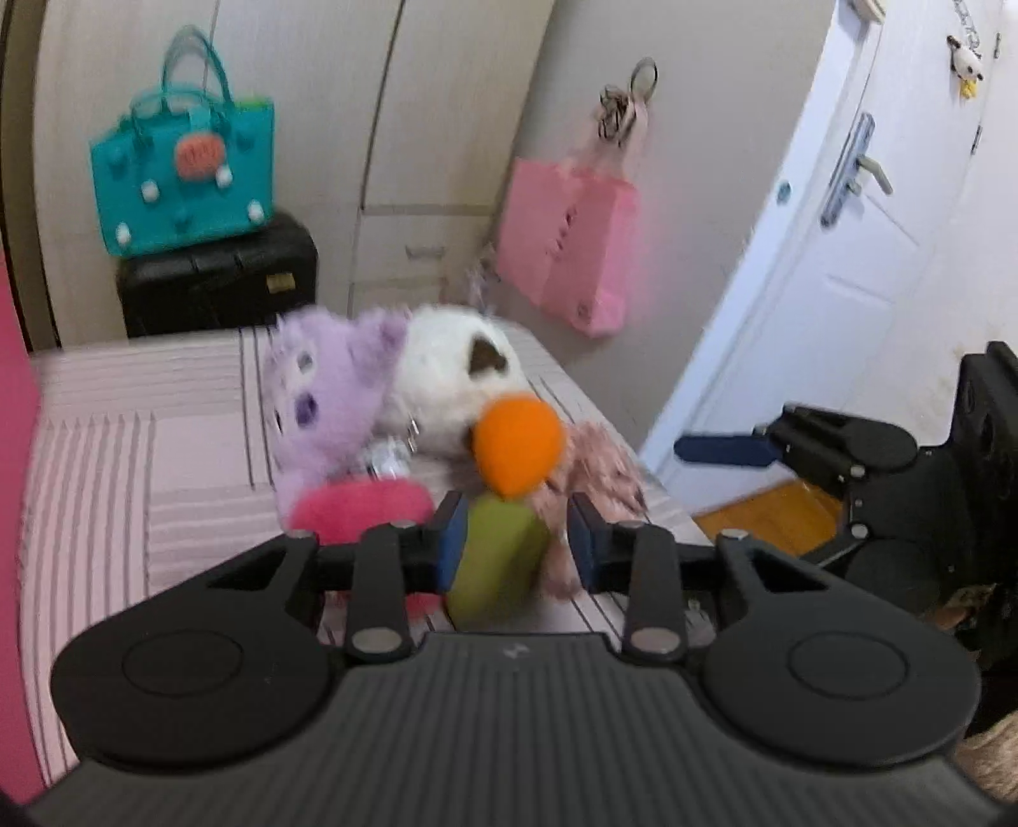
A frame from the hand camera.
Looking from the camera, on which side of the purple plush near (x=330, y=369) would you fail to find the orange sponge near (x=517, y=434), left or right?
A) left
B) right
Answer: A
Which piece, right or left, would the orange sponge near (x=517, y=434) land in if the picture were sliced top to bottom at a point between the purple plush near (x=330, y=369) and the orange sponge near (x=517, y=434)?
A) right
B) left
Answer: A
For a loop over y counting down from height-1 in top-left-origin pixel coordinates, which is reached first, the white plush near (x=436, y=392) or the green egg-shaped sponge near (x=507, y=538)?
A) the green egg-shaped sponge
B) the white plush
Answer: A
Reading the photo row by row from the top, which of the white plush near (x=436, y=392) or the green egg-shaped sponge near (x=507, y=538) would you reach first?
A) the green egg-shaped sponge
B) the white plush
Answer: B
